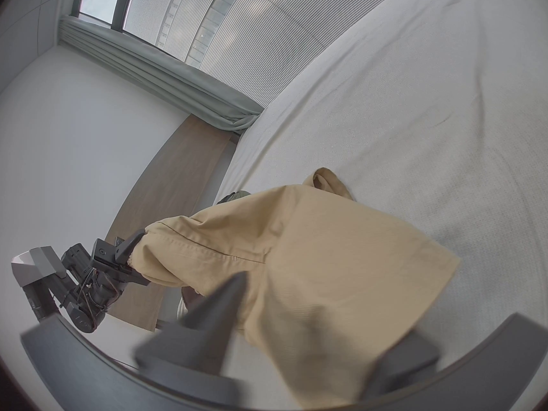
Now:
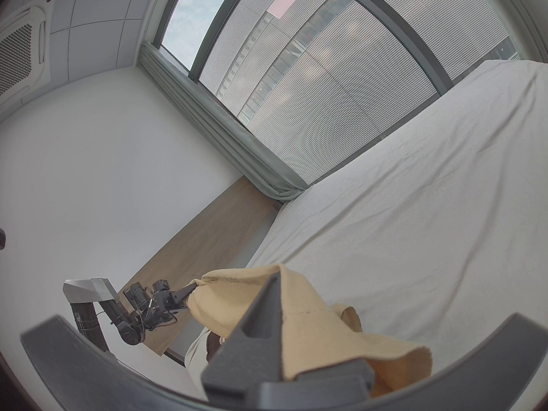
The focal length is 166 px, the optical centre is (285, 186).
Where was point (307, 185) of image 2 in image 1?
[263, 108]
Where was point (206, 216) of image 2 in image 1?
[157, 165]
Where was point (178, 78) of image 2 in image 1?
[101, 34]
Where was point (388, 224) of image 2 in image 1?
[354, 87]
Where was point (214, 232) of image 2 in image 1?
[170, 180]
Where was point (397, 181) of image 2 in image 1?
[357, 54]
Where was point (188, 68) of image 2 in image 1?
[109, 22]
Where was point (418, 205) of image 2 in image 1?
[387, 58]
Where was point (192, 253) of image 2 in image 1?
[151, 208]
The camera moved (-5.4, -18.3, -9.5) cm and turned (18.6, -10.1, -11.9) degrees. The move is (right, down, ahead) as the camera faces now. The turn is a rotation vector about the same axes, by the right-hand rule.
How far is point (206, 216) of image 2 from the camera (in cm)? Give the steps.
Match in image 1: (157, 165)
Lens distortion: too large to triangulate
Estimated depth ≈ 112.3 cm
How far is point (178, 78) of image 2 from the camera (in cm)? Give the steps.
Match in image 1: (101, 34)
Lens distortion: too large to triangulate
Estimated depth ≈ 123.7 cm
